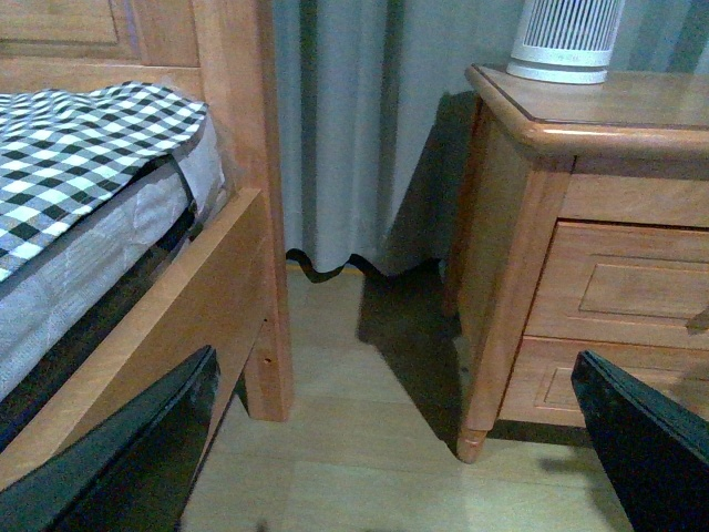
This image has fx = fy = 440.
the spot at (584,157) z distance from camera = 39 centimetres
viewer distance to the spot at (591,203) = 41 centimetres
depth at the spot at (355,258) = 110 centimetres
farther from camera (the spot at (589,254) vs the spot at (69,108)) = the spot at (589,254)
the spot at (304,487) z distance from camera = 60 centimetres
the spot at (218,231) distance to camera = 40 centimetres
